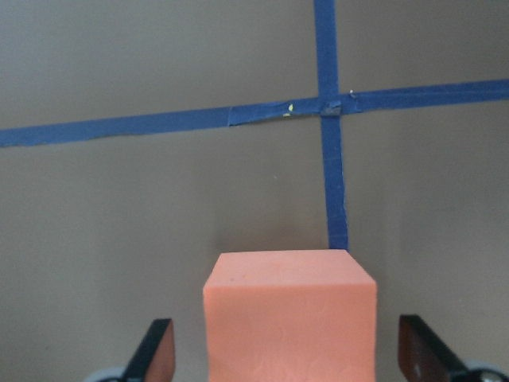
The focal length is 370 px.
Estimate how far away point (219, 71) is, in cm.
18.4
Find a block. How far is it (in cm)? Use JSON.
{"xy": [290, 314], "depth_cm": 12.7}
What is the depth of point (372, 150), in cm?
18.2
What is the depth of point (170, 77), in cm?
18.5
